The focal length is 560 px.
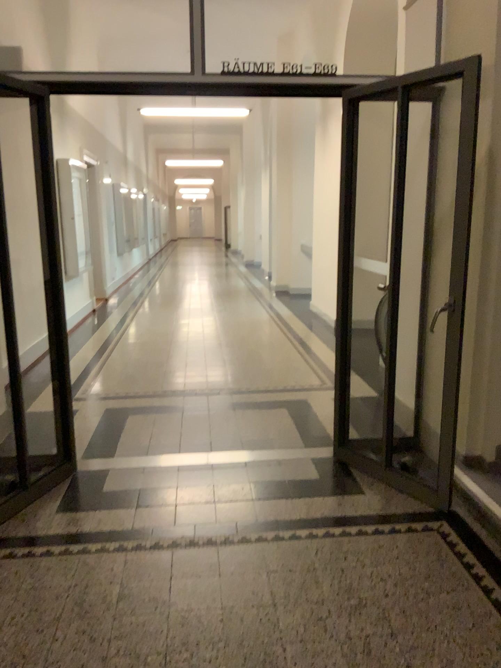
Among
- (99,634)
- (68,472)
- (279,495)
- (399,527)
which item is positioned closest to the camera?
(99,634)

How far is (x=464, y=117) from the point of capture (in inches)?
95.8

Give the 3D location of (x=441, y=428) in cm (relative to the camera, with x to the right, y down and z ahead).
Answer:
(94, 48, 277)

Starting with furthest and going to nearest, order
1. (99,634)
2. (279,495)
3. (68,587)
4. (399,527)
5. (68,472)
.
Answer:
(68,472)
(279,495)
(399,527)
(68,587)
(99,634)

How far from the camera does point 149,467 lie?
10.9 ft

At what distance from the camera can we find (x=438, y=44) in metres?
3.11

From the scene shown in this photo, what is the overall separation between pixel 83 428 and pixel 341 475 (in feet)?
6.05

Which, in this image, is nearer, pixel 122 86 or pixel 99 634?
pixel 99 634

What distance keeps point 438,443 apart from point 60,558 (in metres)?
1.90

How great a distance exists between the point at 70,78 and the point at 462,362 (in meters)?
2.46

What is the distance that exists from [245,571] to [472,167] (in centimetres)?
199

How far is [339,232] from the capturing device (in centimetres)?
315

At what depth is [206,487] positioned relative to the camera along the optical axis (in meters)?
3.05

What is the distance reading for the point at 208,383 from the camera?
16.1 ft

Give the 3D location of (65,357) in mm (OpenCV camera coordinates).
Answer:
(-1026, 140, 3078)

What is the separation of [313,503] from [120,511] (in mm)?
980

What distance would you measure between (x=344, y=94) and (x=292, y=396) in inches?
95.9

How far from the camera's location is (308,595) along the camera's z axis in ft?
7.18

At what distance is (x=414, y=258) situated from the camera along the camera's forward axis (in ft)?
11.6

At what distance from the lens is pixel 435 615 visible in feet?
6.82

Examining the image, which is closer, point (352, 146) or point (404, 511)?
point (404, 511)

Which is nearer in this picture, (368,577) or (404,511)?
(368,577)

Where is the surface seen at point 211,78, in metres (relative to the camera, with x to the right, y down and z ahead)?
(-0.21, -1.34, 2.95)
